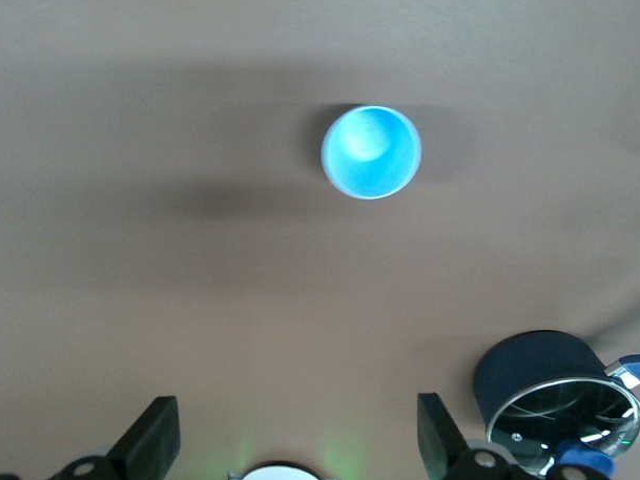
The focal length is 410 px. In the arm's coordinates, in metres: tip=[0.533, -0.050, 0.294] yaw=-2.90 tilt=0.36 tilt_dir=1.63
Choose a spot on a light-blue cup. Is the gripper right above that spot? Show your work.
Light-blue cup: pixel (371, 149)
Spot straight below the gripper: (332, 180)
Gap right in the image ≈ 0.039 m
Gap up in the image ≈ 0.033 m
Image right, in the arm's axes = (cos(yaw), sin(yaw)) = (cos(-2.90), sin(-2.90)) = (-0.971, -0.239)
Image up, in the arm's axes = (-sin(yaw), cos(yaw)) = (0.239, -0.971)
Move = gap right × image right + gap up × image up = 0.039 × (-0.971, -0.239) + 0.033 × (0.239, -0.971) = (-0.030, -0.041) m
Target = tip + move = (0.533, -0.050) + (-0.030, -0.041) = (0.503, -0.091) m
Distance to move = √((-0.030)² + (-0.041)²) = 0.051 m
Lined up (within 0.02 m)? 0.051 ≥ 0.02, so no
